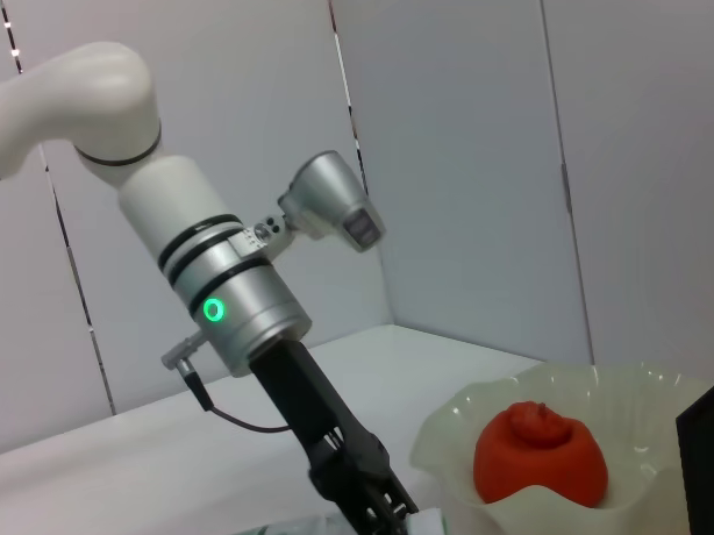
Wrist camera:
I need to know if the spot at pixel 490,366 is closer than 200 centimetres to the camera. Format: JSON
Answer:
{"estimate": true}
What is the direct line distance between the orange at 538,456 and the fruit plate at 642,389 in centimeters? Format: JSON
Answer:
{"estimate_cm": 13}
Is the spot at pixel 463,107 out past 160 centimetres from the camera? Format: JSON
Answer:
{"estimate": false}
